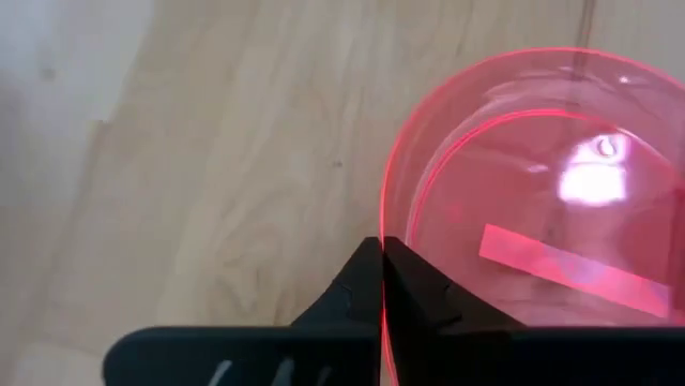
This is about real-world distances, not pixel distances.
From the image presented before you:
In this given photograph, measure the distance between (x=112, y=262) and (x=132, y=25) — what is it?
0.110 m

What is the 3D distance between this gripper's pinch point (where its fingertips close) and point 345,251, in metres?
0.036

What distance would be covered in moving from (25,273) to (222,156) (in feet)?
0.311

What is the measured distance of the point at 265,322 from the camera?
139 millimetres

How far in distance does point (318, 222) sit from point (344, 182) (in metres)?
0.020

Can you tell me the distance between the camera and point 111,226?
146 mm

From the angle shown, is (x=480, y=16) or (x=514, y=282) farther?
(x=480, y=16)

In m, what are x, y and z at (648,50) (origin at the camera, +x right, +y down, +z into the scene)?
(0.138, -0.066, 0.156)

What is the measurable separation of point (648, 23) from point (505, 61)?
0.074 meters

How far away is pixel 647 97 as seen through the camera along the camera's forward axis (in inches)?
5.73

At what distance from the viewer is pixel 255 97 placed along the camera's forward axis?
155mm

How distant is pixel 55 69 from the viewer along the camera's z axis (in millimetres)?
159

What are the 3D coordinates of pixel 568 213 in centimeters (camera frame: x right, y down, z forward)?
(9.2, 0.7, 14.1)

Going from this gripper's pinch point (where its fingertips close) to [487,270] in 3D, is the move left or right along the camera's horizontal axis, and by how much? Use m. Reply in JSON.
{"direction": "right", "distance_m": 0.047}

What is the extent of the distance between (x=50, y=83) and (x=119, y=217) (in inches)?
2.88

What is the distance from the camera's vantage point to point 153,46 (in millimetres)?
160

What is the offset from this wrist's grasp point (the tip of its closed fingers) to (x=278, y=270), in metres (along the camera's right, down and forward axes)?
(-0.038, 0.011, 0.033)

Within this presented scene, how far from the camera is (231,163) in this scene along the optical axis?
5.92 inches

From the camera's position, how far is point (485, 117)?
0.486 feet

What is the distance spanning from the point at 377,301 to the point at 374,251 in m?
0.027

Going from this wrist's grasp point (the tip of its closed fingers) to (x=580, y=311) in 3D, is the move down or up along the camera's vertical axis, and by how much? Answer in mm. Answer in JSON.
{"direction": "down", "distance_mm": 26}

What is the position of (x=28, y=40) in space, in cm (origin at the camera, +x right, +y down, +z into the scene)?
(-14.9, -7.3, 16.1)

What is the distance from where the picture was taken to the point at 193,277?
14.3cm
